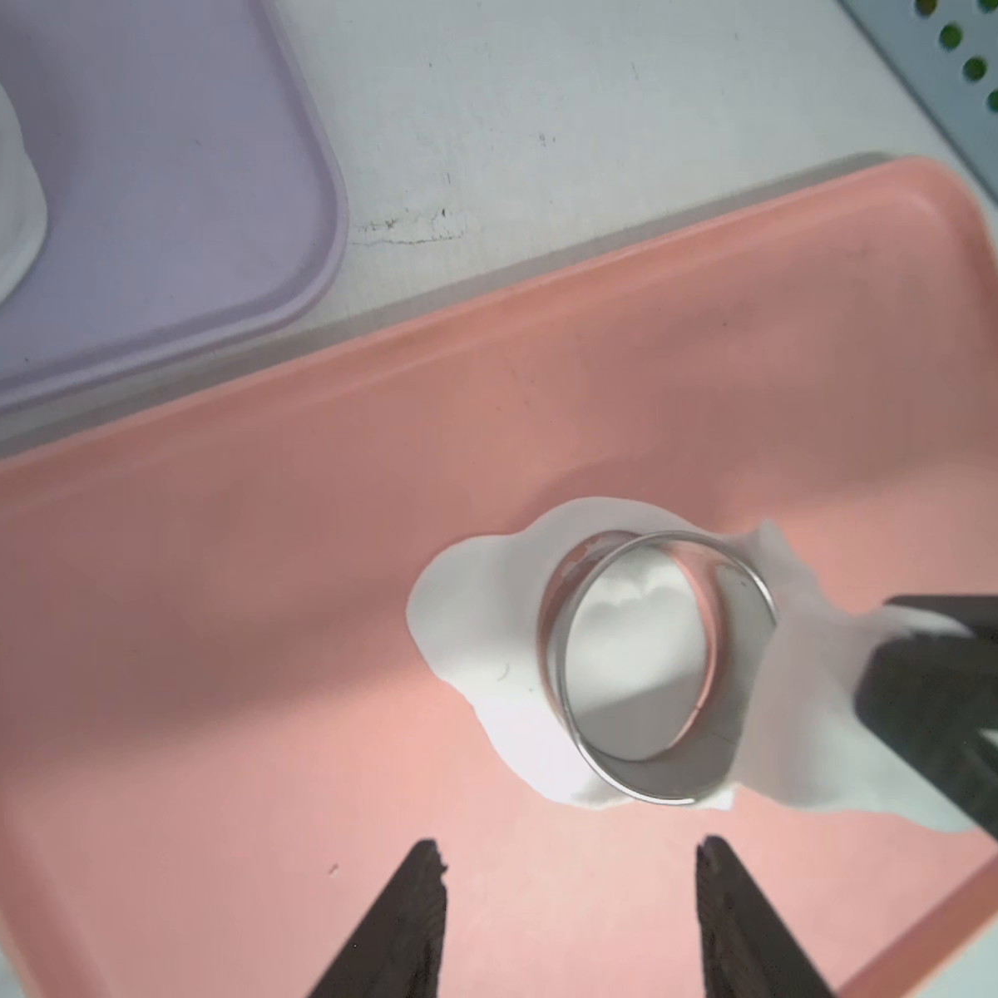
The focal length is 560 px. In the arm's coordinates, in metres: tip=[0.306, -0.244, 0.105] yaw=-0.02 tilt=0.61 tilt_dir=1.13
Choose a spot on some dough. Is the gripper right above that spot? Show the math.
Dough: pixel (475, 641)
Where the gripper would land: (453, 712)
Offset right in the picture ≈ 0.007 m
Offset up in the picture ≈ 0.021 m
Picture right, in the arm's axes = (cos(yaw), sin(yaw)) = (cos(-0.02), sin(-0.02)) = (1.000, -0.020)
Picture up, in the arm's axes = (-sin(yaw), cos(yaw)) = (0.020, 1.000)
Move = offset right × picture right + offset up × picture up = 0.007 × (1.000, -0.020) + 0.021 × (0.020, 1.000) = (0.007, 0.021) m
Goal = tip + move = (0.306, -0.244) + (0.007, 0.021) = (0.313, -0.223) m
Length of the move = √(0.007² + 0.021²) = 0.022 m
Lined up (within 0.02 m)? 0.022 ≥ 0.02, so no
